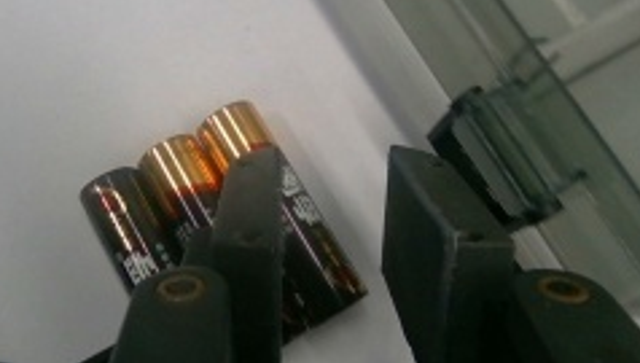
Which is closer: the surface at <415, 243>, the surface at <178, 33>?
the surface at <415, 243>
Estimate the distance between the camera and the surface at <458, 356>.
3.0 inches
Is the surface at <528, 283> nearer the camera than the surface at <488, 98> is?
yes
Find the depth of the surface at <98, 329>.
4.9 inches
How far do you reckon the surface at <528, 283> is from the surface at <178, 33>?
4.1 inches
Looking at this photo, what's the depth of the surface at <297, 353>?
5.0 inches
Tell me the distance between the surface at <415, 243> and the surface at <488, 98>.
1.4 inches
